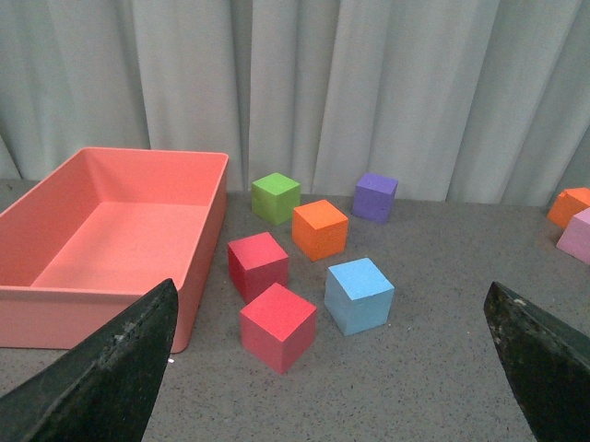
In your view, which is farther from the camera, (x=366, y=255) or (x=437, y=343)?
(x=366, y=255)

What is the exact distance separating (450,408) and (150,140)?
24.24 inches

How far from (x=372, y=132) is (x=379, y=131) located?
12 millimetres

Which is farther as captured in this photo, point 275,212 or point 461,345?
point 275,212

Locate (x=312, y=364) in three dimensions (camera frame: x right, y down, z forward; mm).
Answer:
(19, 150, 400)

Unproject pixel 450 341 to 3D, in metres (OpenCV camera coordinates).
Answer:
(0.186, 0.137, 0.437)

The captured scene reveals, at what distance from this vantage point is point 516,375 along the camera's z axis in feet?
0.283

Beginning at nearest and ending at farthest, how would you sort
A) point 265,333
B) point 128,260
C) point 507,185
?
1. point 265,333
2. point 128,260
3. point 507,185

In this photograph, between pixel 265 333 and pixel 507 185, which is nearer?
pixel 265 333

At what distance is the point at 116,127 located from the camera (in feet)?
2.127

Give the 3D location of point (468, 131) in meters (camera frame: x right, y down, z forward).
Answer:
(0.319, -0.174, 0.669)

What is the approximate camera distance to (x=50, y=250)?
1.679 feet

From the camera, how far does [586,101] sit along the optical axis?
0.621 m

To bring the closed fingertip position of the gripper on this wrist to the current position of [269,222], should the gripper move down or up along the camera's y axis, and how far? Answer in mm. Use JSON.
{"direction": "up", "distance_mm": 28}

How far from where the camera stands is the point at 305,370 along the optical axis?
0.391 meters

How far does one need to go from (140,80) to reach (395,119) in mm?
445

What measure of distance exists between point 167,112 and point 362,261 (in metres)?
0.429

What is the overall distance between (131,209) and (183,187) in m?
0.098

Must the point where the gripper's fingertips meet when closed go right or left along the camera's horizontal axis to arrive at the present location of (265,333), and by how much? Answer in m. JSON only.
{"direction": "left", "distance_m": 0.038}

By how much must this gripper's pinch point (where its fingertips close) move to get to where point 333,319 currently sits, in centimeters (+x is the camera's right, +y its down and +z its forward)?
(3.9, 9.3, 35.4)

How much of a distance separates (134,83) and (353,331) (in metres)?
0.540

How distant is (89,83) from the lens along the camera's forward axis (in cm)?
59.7

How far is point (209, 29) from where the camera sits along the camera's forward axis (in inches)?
22.03

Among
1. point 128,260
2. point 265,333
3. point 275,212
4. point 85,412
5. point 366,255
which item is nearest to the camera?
point 85,412

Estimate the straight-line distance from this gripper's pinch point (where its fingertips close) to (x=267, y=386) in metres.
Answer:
0.309

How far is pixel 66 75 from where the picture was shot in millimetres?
613

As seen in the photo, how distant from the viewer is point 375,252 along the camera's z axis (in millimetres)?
577
